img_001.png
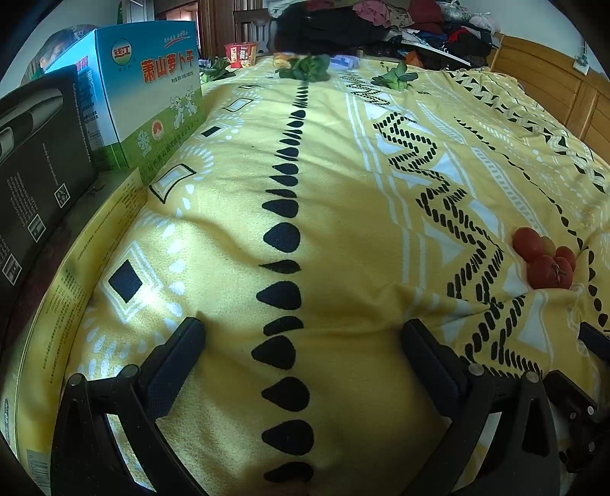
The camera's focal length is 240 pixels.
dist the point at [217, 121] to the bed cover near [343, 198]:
7.9 inches
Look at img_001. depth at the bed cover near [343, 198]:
5.5 inches
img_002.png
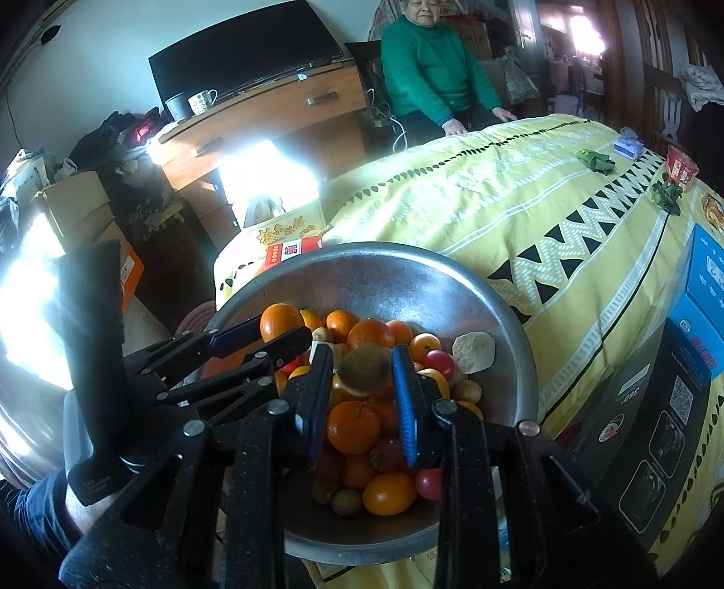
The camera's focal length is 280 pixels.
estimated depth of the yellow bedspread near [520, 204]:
16.0 inches
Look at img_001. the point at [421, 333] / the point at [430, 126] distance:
12.4 inches
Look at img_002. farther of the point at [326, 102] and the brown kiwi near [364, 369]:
The point at [326, 102]
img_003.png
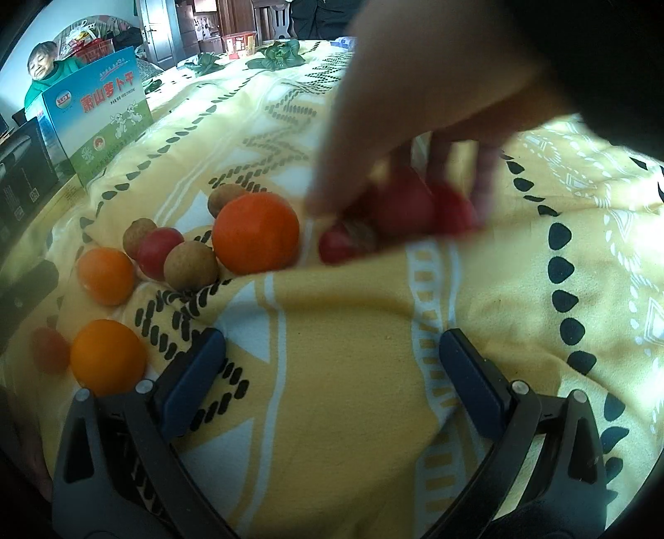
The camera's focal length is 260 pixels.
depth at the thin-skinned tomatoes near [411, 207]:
4.3 inches
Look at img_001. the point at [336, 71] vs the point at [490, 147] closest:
The point at [490, 147]
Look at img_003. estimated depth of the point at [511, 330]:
3.6 inches
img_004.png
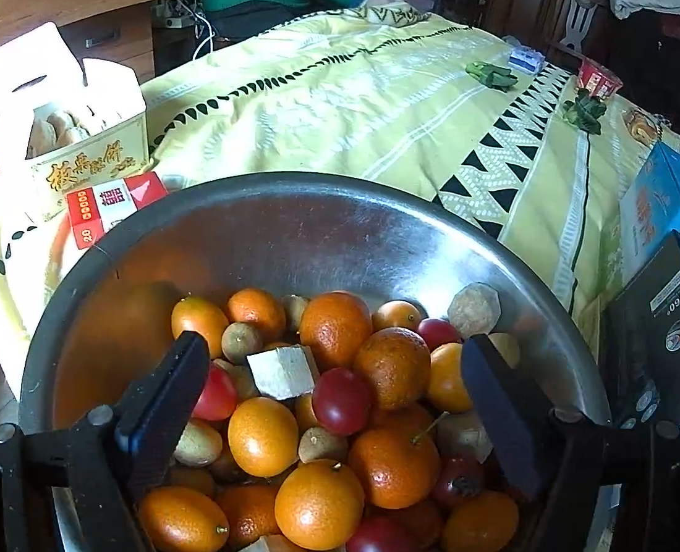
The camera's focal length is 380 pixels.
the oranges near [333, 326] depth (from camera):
7.5 inches
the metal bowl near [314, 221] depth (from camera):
9.7 inches
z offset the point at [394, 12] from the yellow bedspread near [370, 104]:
12.7 inches
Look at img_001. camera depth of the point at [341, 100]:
11.0 inches
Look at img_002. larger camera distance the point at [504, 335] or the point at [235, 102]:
The point at [235, 102]
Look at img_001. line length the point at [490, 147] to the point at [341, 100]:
10.1 inches
